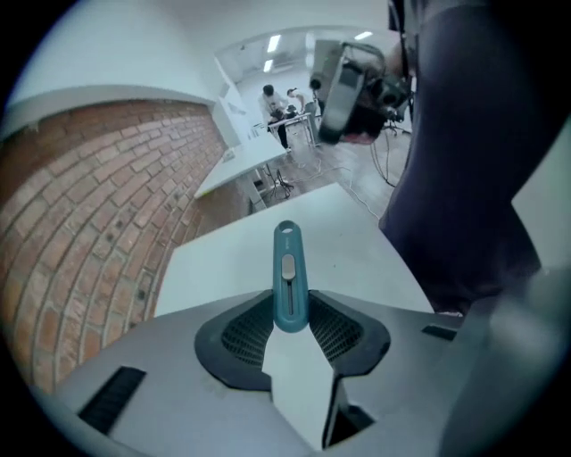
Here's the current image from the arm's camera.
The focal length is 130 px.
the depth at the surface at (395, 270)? 16.5 cm
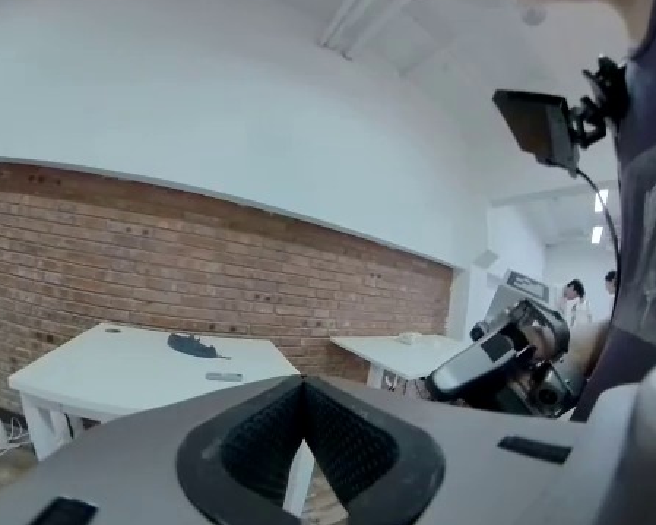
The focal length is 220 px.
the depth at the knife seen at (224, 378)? 52.6 cm
